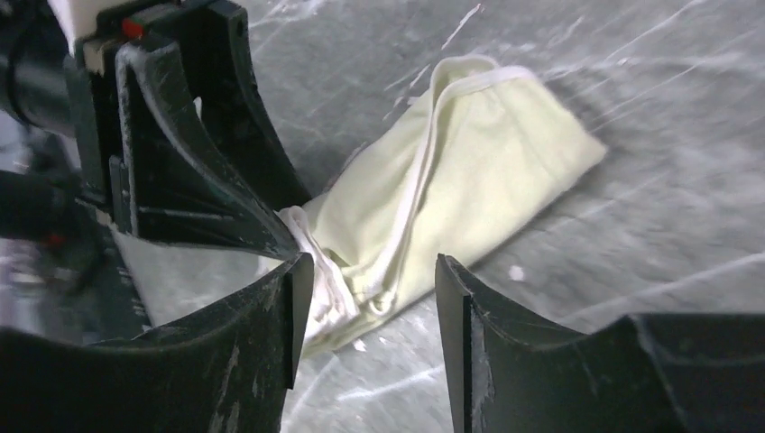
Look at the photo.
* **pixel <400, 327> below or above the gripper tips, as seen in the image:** below
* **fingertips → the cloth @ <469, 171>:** 73 mm
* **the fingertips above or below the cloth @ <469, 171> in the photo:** below
